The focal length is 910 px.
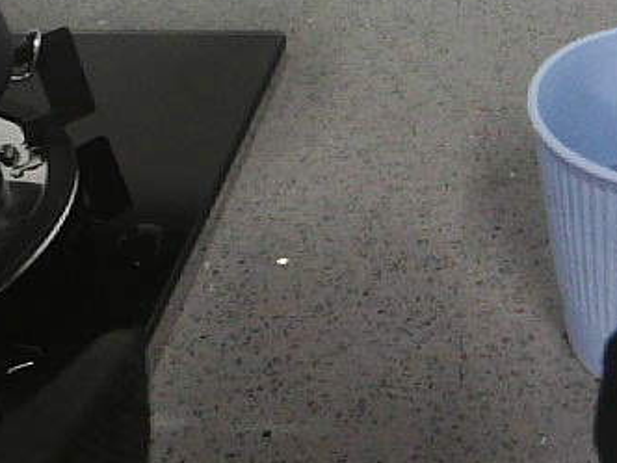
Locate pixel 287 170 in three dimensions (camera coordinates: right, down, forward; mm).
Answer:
(-10, -29, 432)

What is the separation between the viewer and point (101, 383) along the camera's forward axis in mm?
101

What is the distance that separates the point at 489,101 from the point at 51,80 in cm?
21.3

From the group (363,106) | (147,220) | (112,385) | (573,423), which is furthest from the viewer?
(363,106)

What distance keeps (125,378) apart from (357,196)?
0.31 metres

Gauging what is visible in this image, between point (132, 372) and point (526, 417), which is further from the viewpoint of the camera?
point (526, 417)

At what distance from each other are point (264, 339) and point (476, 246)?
3.71 inches

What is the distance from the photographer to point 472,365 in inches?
13.13

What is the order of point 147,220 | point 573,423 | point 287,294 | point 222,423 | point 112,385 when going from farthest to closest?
point 147,220, point 287,294, point 222,423, point 573,423, point 112,385

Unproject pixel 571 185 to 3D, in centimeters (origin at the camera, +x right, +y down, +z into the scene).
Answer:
(7.4, -1.3, 25.1)

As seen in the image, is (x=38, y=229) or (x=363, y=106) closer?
(x=38, y=229)

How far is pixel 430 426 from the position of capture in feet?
1.04

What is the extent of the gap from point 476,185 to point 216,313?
5.00 inches

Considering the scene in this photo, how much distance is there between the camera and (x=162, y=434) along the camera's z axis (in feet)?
1.10

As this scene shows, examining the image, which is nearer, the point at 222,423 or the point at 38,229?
the point at 222,423

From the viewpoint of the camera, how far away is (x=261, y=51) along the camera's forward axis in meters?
0.49

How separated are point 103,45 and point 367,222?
0.21 metres

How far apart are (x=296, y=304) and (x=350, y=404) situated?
54 mm

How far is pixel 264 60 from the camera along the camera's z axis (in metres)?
0.49

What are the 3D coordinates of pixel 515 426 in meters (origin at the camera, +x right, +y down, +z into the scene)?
(0.070, 0.066, 0.312)

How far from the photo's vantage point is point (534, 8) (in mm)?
499

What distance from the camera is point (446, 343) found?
0.34 meters

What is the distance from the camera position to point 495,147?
0.42 meters
